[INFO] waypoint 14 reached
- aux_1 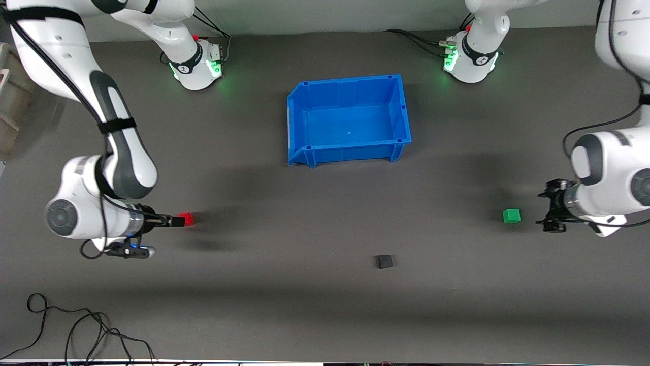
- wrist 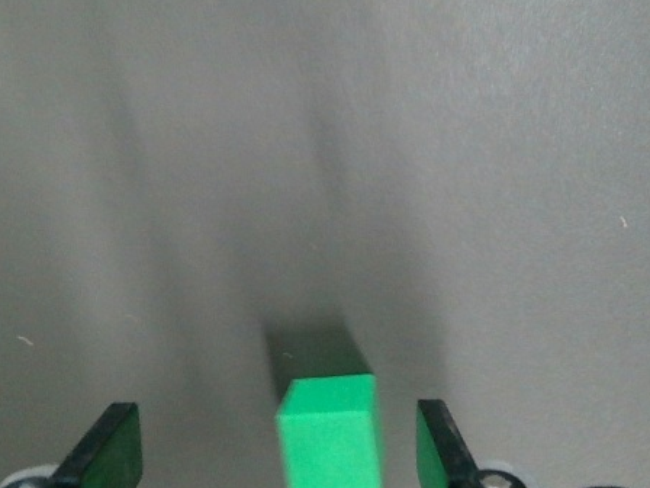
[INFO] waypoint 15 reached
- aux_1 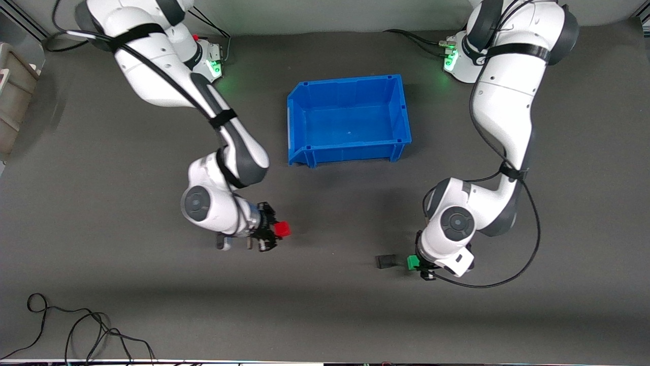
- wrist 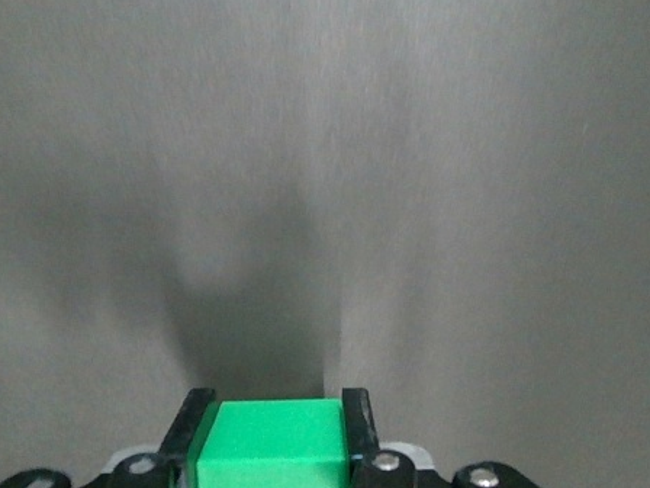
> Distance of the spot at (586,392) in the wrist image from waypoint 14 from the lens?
approximately 9.1in
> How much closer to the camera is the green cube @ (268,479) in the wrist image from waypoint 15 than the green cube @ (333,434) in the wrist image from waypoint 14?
3.3in
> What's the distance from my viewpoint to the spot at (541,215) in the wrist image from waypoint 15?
approximately 7.1in
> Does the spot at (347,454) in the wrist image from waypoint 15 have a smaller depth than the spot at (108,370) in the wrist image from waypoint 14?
yes
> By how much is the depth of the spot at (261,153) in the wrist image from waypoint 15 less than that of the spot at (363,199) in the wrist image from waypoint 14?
2.4in
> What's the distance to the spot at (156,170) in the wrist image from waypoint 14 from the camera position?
approximately 9.2in
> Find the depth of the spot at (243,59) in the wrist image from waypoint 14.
approximately 8.8in
